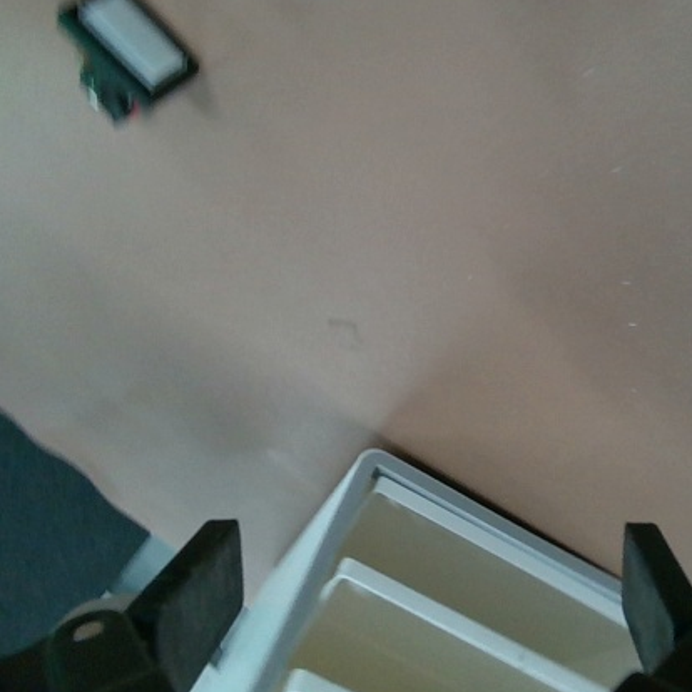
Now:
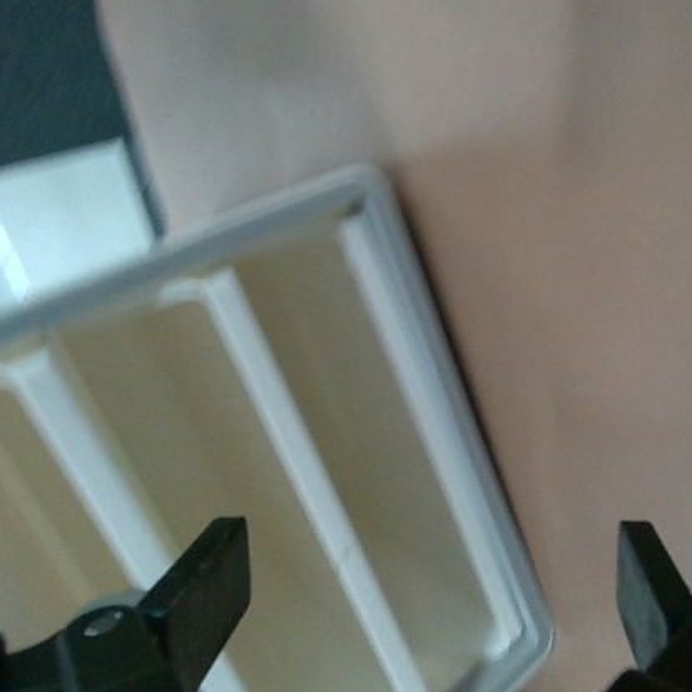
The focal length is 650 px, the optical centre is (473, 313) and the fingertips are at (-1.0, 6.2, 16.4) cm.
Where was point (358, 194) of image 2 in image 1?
[372, 467]
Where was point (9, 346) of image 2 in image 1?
[278, 681]
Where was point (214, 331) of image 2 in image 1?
[361, 593]
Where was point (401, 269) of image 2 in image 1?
[423, 485]
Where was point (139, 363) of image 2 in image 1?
[337, 643]
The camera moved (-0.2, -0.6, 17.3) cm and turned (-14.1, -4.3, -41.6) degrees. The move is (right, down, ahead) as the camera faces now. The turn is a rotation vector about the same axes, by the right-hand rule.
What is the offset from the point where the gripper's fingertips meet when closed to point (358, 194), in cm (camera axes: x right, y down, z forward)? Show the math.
Same point in image 1: (372, 467)
Lens distortion: small
With the camera's turn undone = (372, 467) rotated by (14.1, 4.3, 41.6) degrees = (399, 231)
Disparity in x = 399 - 358 = 41 px
Pixels from centre = 399 - 473 = -74 px
Depth = (focal length * move right - pixels from centre * move ahead) / disparity = (650 * (-0.2) - (-74) * 17.3) / 41 = (-130 - (-1280.2)) / 41 = 1150.2 / 41 = 28.1 cm
Right of the camera = (x - centre x) * depth / focal length = (358 - 473) * 28.1 / 650 = -5.0 cm
Down from the camera = (y - centre y) * depth / focal length = (194 - 313) * 28.1 / 650 = -5.1 cm
From the fingertips = (right, down, depth) - fingertips = (-5.0, -5.1, 28.1) - (-1.0, 6.2, 16.4) = (-4.0, -11.3, 11.7) cm
Between the fingers? no
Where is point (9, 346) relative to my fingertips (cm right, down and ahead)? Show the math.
Same point in image 1: (278, 681)
Lens distortion: small
With the camera's turn undone = (278, 681) rotated by (14.1, 4.3, 41.6) degrees = (215, 320)
Disparity in x = 215 - 9 = 206 px
Pixels from centre = 215 - 473 = -258 px
Depth = (focal length * move right - pixels from centre * move ahead) / disparity = (650 * (-0.2) - (-258) * 17.3) / 206 = (-130 - (-4463.4)) / 206 = 4333.4 / 206 = 21.0 cm
Right of the camera ~ -15.2 cm
Down from the camera ~ 1.1 cm
From the fingertips = (right, down, depth) - fingertips = (-15.2, 1.1, 21.0) - (-1.0, 6.2, 16.4) = (-14.2, -5.1, 4.6) cm
Between the fingers? no
